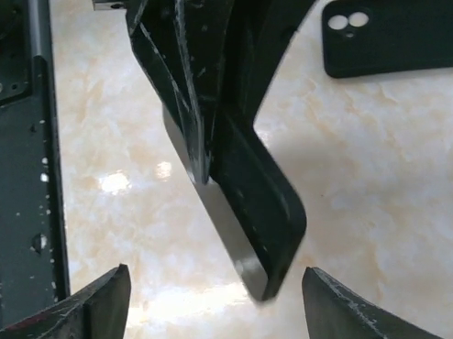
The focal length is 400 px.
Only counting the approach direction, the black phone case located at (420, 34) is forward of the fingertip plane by 0.26 m.
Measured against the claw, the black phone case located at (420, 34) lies right.
